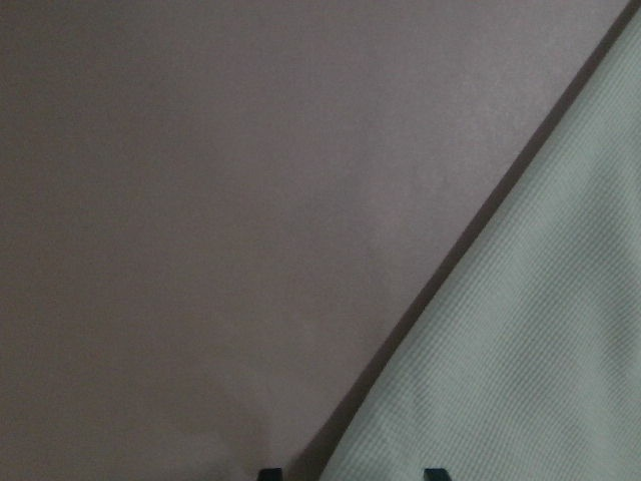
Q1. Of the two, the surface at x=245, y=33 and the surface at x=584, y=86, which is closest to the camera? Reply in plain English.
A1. Between the surface at x=584, y=86 and the surface at x=245, y=33, the nearer to the camera turns out to be the surface at x=245, y=33.

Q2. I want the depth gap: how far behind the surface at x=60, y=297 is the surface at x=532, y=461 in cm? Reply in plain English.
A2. The difference in camera distance, the surface at x=532, y=461 minus the surface at x=60, y=297, is 4.9cm.

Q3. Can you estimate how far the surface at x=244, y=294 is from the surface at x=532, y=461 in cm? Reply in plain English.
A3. Straight-line distance, the surface at x=532, y=461 to the surface at x=244, y=294: 13.6cm.

